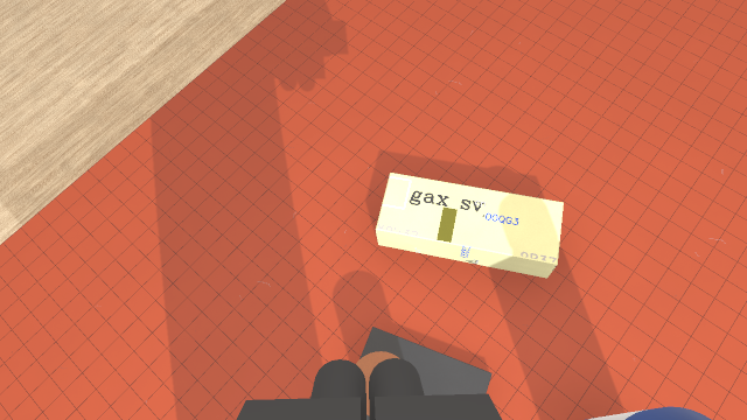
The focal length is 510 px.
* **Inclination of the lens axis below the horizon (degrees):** 65
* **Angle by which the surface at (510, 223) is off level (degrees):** 0
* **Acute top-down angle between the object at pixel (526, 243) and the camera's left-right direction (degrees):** 14
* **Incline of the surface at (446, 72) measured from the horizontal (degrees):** 0
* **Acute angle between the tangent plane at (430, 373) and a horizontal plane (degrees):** 0
